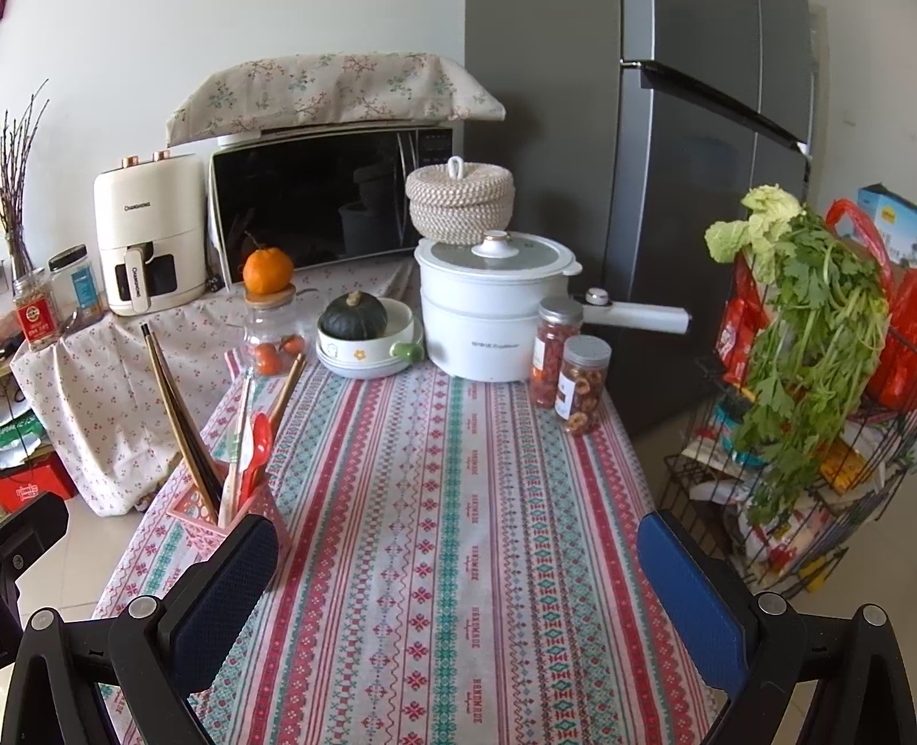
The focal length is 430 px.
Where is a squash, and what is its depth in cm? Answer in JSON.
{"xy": [355, 316], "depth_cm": 61.2}
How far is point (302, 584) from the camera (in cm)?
35.6
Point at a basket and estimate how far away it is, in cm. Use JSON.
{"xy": [459, 200], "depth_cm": 56.5}
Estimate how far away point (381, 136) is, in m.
0.66
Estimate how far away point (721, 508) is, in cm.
51.7
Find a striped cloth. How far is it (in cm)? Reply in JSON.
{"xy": [459, 591], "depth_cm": 36.0}
